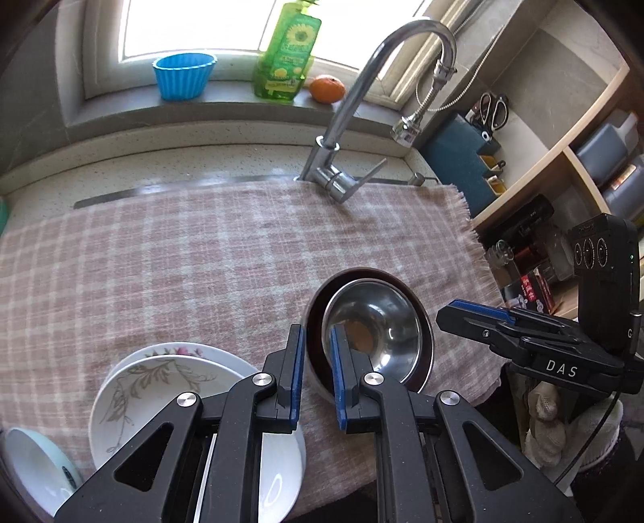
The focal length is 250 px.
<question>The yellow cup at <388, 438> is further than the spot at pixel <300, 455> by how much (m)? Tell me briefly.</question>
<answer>I'd need a view that shows the yellow cup, and this one doesn't.</answer>
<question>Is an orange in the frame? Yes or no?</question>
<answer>yes</answer>
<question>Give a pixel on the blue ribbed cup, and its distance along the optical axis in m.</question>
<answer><185, 77>, 0.260 meters</answer>
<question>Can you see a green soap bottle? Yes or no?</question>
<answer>yes</answer>
